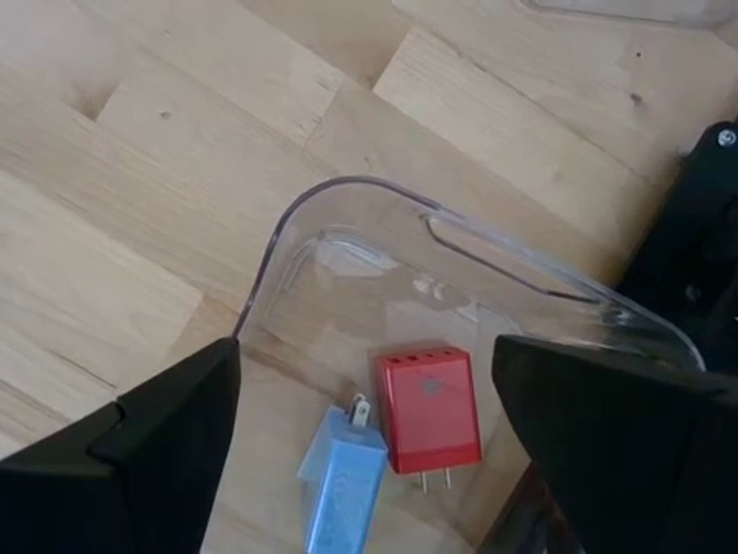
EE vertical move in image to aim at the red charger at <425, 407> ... Down
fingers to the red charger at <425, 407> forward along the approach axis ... 11.9 cm
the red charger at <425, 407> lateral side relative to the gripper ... Right
